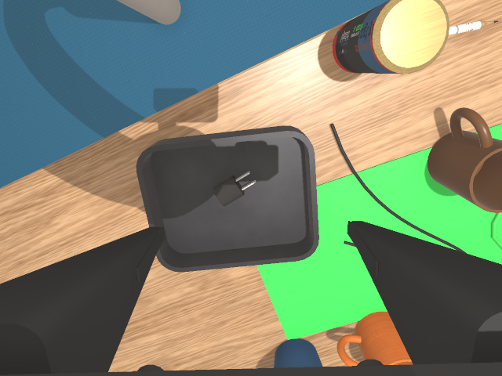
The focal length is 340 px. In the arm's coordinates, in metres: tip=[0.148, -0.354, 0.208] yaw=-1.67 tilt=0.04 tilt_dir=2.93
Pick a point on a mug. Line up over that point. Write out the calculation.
Mug: at (465, 159)
Where the gripper would land: (253, 125)
Offset right in the picture ≈ 0.208 m
Offset up in the picture ≈ -0.031 m
Picture right, in the arm's axes = (cos(yaw), sin(yaw)) = (cos(-1.67), sin(-1.67)) = (-0.099, -0.995)
Picture up, in the arm's axes = (-sin(yaw), cos(yaw)) = (0.995, -0.099)
Move = offset right × picture right + offset up × picture up = 0.208 × (-0.099, -0.995) + (-0.031) × (0.995, -0.099) = (-0.051, -0.204) m
Target = tip + move = (0.148, -0.354) + (-0.051, -0.204) = (0.097, -0.558) m
Distance to move = √((-0.051)² + (-0.204)²) = 0.210 m
Already lined up (within 0.02 m)? 0.210 ≥ 0.02, so no
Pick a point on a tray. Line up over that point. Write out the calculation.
Tray: at (246, 221)
Where the gripper would land: (253, 125)
Offset right in the picture ≈ -0.011 m
Offset up in the picture ≈ -0.119 m
Picture right, in the arm's axes = (cos(yaw), sin(yaw)) = (cos(-1.67), sin(-1.67)) = (-0.099, -0.995)
Picture up, in the arm's axes = (-sin(yaw), cos(yaw)) = (0.995, -0.099)
Move = offset right × picture right + offset up × picture up = -0.011 × (-0.099, -0.995) + (-0.119) × (0.995, -0.099) = (-0.117, 0.023) m
Target = tip + move = (0.148, -0.354) + (-0.117, 0.023) = (0.031, -0.331) m
Distance to move = √((-0.117)² + 0.023²) = 0.119 m
Already lined up (within 0.02 m)? 0.119 ≥ 0.02, so no
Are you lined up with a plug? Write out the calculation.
Plug: at (230, 189)
Where the gripper would land: (253, 125)
Offset right in the picture ≈ -0.027 m
Offset up in the picture ≈ -0.070 m
Picture right, in the arm's axes = (cos(yaw), sin(yaw)) = (cos(-1.67), sin(-1.67)) = (-0.099, -0.995)
Picture up, in the arm's axes = (-sin(yaw), cos(yaw)) = (0.995, -0.099)
Move = offset right × picture right + offset up × picture up = -0.027 × (-0.099, -0.995) + (-0.070) × (0.995, -0.099) = (-0.067, 0.034) m
Target = tip + move = (0.148, -0.354) + (-0.067, 0.034) = (0.081, -0.320) m
Distance to move = √((-0.067)² + 0.034²) = 0.075 m
Lined up (within 0.02 m)? 0.075 ≥ 0.02, so no
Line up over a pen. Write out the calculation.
Pen: at (469, 27)
Where the gripper would land: (253, 125)
Offset right in the picture ≈ 0.224 m
Offset up in the picture ≈ 0.094 m
Picture right, in the arm's axes = (cos(yaw), sin(yaw)) = (cos(-1.67), sin(-1.67)) = (-0.099, -0.995)
Picture up, in the arm's axes = (-sin(yaw), cos(yaw)) = (0.995, -0.099)
Move = offset right × picture right + offset up × picture up = 0.224 × (-0.099, -0.995) + 0.094 × (0.995, -0.099) = (0.071, -0.232) m
Target = tip + move = (0.148, -0.354) + (0.071, -0.232) = (0.219, -0.586) m
Distance to move = √(0.071² + (-0.232)²) = 0.243 m
Already lined up (within 0.02 m)? 0.243 ≥ 0.02, so no
